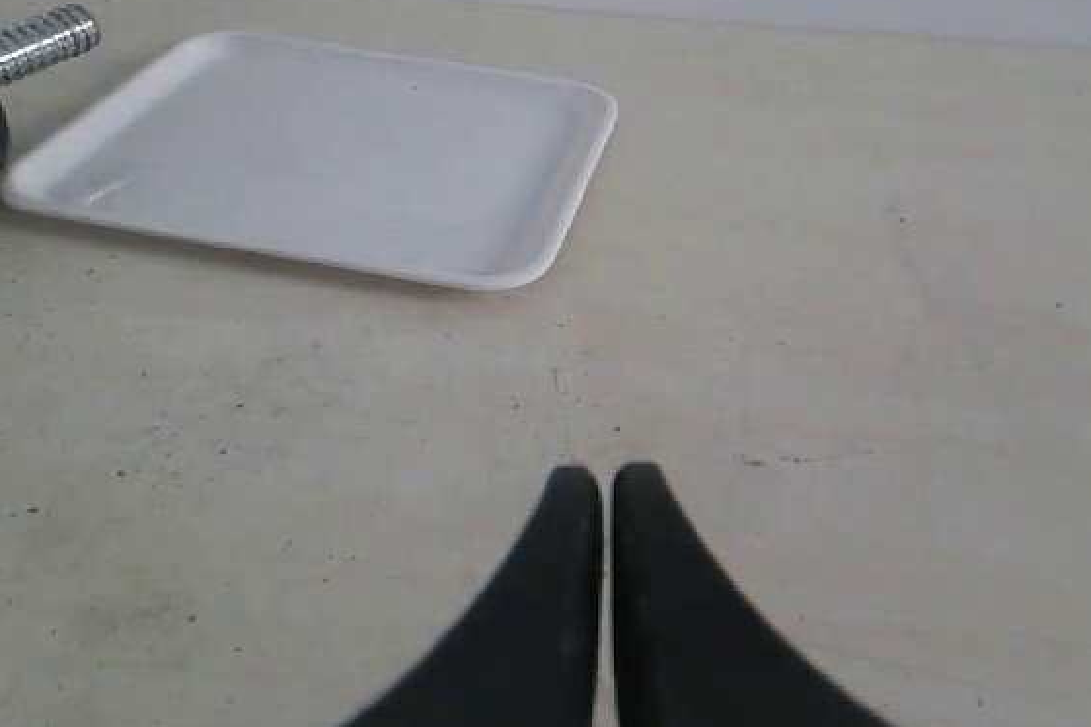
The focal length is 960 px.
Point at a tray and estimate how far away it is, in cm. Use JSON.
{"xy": [564, 219], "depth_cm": 44.9}
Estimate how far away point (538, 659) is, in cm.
7.4
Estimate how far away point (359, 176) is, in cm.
47.7
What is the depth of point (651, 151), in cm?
51.4
